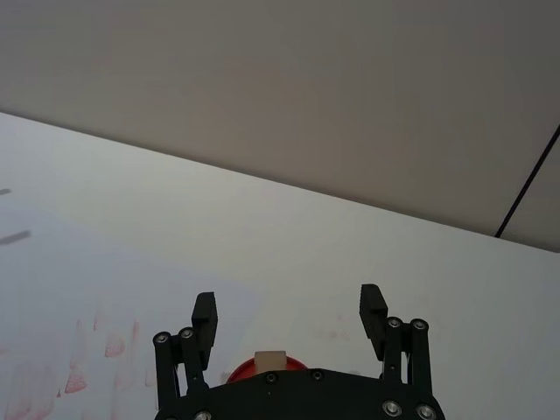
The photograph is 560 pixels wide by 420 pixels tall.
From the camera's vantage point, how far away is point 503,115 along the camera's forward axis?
0.32 metres

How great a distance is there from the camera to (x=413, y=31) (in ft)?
0.97

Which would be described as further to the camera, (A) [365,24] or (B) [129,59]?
(B) [129,59]

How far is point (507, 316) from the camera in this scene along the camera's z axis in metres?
0.30

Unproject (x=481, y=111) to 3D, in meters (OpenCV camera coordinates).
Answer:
(0.192, -0.095, 0.328)

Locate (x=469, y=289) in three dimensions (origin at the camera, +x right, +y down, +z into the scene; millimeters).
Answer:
(177, 75, 322)

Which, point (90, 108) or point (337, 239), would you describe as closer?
point (337, 239)

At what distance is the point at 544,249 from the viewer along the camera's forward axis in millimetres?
380

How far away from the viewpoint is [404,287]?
1.044ft

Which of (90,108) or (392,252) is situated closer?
(392,252)

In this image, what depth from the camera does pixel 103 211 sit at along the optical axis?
0.35 meters

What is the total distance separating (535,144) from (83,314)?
1.414 ft

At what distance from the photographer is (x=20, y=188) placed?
357 mm

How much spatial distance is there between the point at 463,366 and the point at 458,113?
0.756 feet

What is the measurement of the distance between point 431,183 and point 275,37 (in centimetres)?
22.7

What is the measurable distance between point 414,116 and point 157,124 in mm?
314

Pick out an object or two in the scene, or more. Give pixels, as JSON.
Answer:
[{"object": "small tan stamp", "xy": [269, 359]}]

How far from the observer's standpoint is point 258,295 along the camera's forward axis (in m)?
0.30
